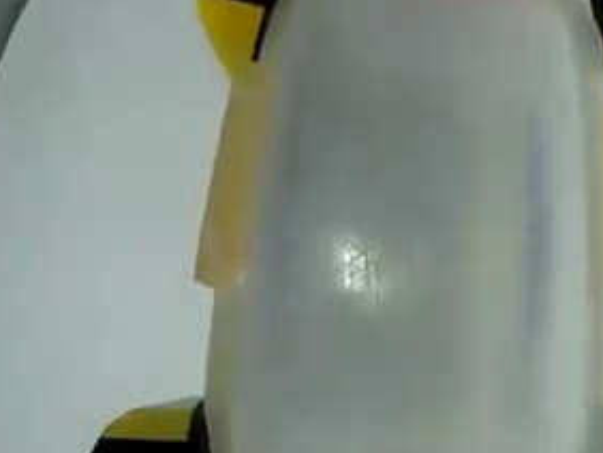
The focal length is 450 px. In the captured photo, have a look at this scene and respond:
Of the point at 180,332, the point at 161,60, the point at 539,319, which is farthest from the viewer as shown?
the point at 161,60

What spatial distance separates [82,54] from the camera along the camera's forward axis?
22.4cm

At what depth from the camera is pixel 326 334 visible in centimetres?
14.1

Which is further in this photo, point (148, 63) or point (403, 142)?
point (148, 63)

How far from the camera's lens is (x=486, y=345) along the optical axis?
131 millimetres

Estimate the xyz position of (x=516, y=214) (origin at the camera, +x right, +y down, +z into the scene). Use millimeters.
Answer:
(71, -4, 139)

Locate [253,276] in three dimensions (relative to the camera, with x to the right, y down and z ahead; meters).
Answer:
(-0.016, 0.016, 0.148)

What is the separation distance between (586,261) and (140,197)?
7.25 inches

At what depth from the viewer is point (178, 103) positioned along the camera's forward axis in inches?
8.15

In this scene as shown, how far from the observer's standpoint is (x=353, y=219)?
148 millimetres

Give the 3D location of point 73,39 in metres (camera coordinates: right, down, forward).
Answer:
(-0.140, -0.105, 0.228)

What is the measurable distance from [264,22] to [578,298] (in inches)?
5.24

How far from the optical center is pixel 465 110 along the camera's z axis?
0.488 feet

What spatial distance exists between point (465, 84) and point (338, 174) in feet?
0.186

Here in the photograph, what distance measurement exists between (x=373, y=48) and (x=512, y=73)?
53 mm

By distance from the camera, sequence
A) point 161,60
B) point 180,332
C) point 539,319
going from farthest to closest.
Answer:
1. point 161,60
2. point 180,332
3. point 539,319

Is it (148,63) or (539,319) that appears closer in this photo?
(539,319)

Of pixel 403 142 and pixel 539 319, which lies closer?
pixel 539 319

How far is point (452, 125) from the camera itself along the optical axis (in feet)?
0.487

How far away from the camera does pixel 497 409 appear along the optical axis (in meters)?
0.125

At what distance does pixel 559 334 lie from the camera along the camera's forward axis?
0.127 metres

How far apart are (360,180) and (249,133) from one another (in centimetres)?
4.1

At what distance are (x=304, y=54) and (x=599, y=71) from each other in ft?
0.375
